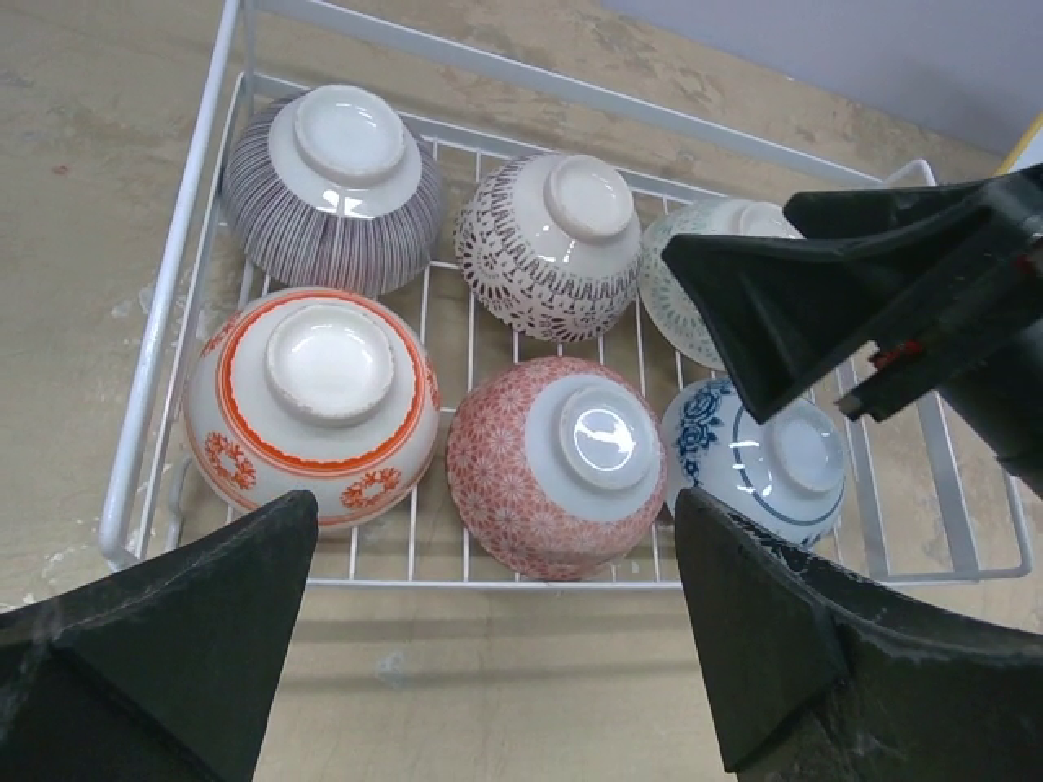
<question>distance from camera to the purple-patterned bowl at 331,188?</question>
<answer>28.2 cm.</answer>
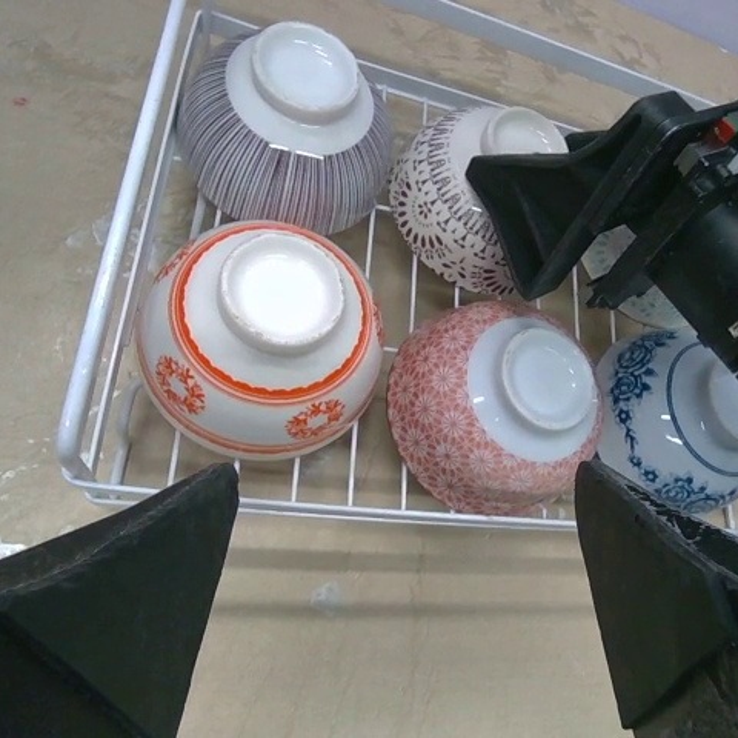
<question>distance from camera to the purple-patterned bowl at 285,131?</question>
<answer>27.0 cm.</answer>
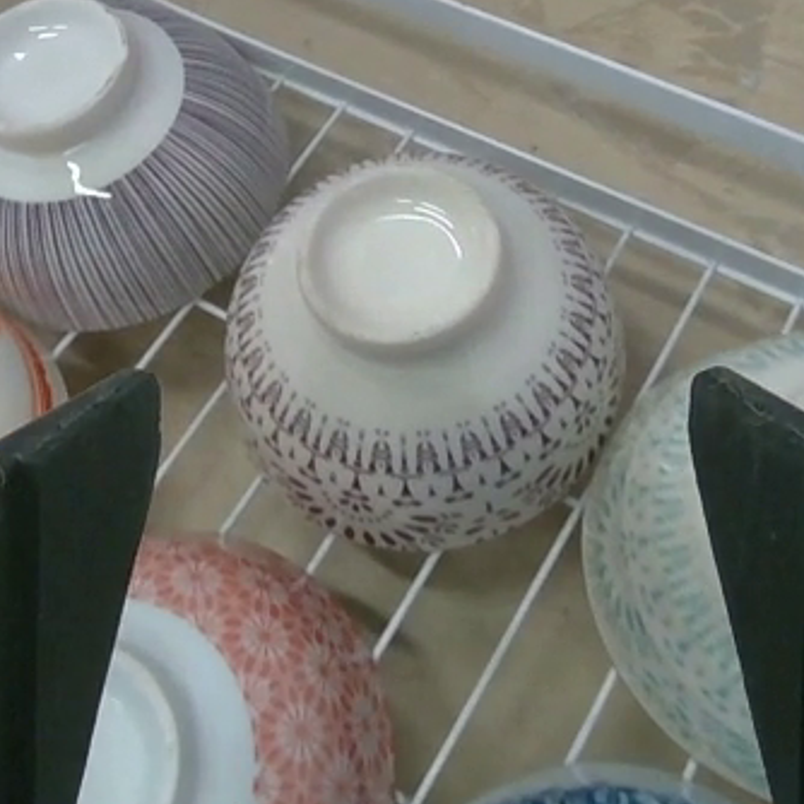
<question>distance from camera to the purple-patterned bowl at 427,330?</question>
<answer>21.2 cm.</answer>
